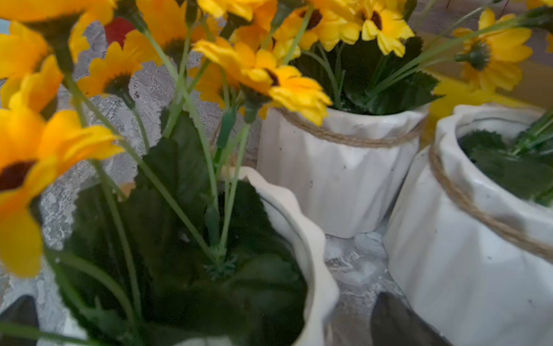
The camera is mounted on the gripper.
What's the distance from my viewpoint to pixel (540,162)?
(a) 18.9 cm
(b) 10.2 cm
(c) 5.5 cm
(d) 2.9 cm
a

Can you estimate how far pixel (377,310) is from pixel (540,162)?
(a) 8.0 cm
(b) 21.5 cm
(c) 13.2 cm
c

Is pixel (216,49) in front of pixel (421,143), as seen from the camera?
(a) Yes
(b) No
a

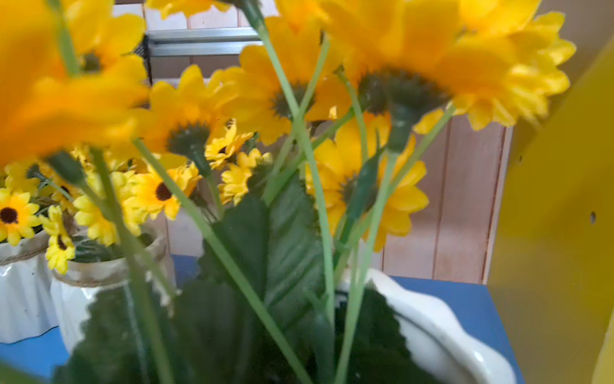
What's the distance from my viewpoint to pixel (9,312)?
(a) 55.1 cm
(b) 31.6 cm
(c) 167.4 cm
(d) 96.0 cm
b

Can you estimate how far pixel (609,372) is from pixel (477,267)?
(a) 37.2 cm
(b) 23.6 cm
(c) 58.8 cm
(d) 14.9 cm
a

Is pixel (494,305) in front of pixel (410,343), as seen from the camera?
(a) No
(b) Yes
a

